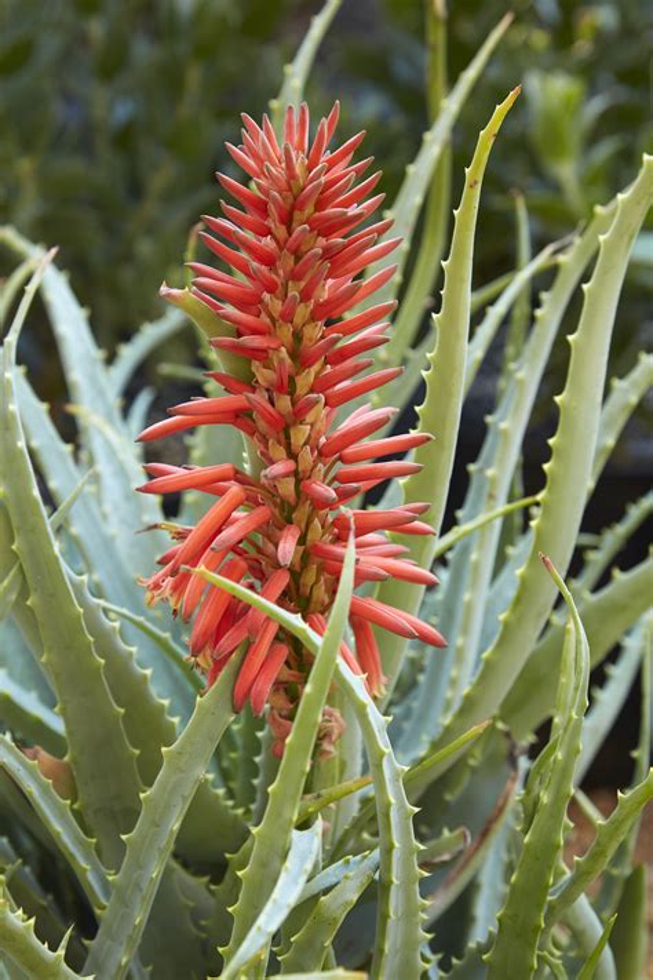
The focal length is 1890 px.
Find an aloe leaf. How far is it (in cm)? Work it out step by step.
Location: (445, 383)
Edge pixels: (391, 685), (515, 90)
Size in pixels = √((515 - 391)² + (685 - 90)²) = 608 px
Real size ≈ 26.0 cm
Distance from the camera = focal length × real size / size in pixels = 1890 × 26.0 / 608 = 80.8 cm
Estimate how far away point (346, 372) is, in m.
0.712
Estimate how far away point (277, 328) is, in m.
0.703
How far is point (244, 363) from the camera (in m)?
0.724
